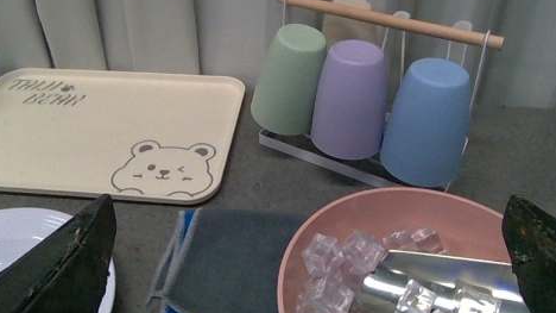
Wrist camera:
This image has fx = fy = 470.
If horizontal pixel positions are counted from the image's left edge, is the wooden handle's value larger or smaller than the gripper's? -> larger
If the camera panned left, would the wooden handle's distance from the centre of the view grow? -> yes
